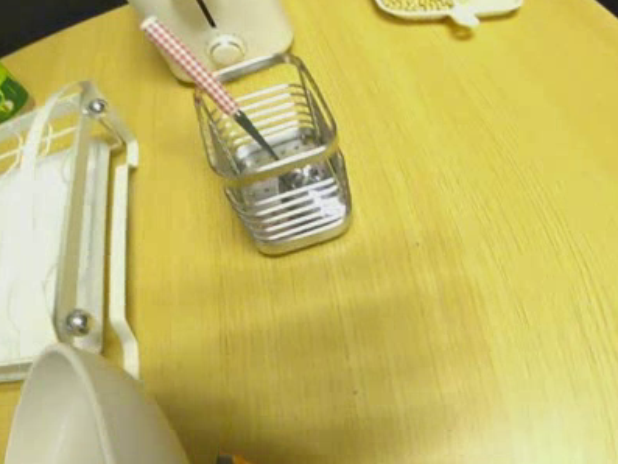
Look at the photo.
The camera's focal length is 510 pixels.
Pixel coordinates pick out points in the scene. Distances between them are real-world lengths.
What is the direct line distance between the spot at (500, 145) and the spot at (335, 39)? Tell me briefly. Answer: Approximately 0.213 metres.
Camera distance of the spot at (150, 344)? Answer in a sentence. Answer: It's roughly 0.318 metres from the lens.
If you measured from the camera, would the spot at (335, 39) or the spot at (500, 145) be closer? Tell me briefly. Answer: Going with the spot at (500, 145).
